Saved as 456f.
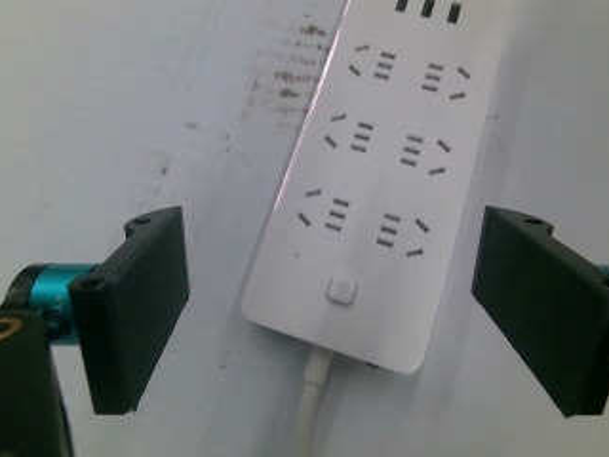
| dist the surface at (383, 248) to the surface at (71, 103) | 8.3 inches |
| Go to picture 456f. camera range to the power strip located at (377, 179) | 7.9 inches |
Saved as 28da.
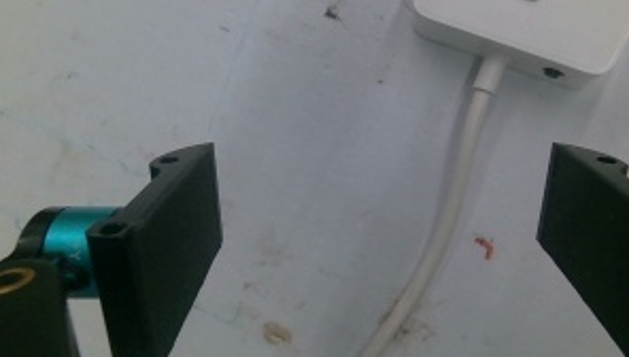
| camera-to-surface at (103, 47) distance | 10.3 inches |
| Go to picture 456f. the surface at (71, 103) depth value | 10.0 inches |
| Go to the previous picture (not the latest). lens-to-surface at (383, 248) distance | 7.6 inches |
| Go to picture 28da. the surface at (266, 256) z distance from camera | 9.4 inches |
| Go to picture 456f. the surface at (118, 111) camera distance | 9.8 inches |
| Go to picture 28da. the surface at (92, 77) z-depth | 10.4 inches |
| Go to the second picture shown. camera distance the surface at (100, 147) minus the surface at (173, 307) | 7.0 inches |
